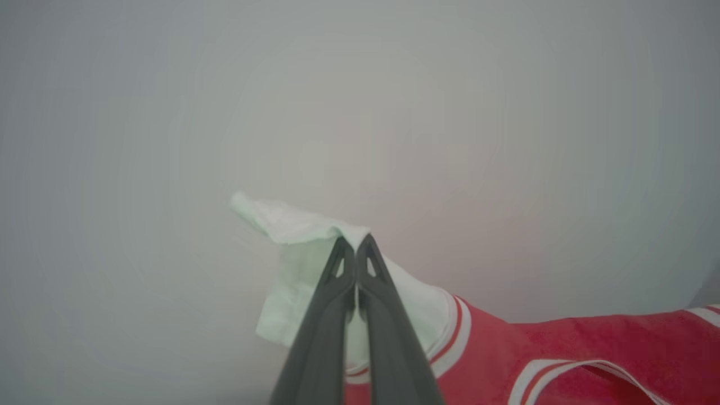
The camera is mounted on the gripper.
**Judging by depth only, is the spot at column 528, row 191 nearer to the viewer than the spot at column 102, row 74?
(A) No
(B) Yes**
(A) No

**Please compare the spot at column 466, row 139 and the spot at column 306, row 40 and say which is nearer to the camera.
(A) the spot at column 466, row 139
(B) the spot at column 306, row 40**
(B) the spot at column 306, row 40

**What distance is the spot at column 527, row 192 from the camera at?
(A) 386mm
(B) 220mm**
(A) 386mm

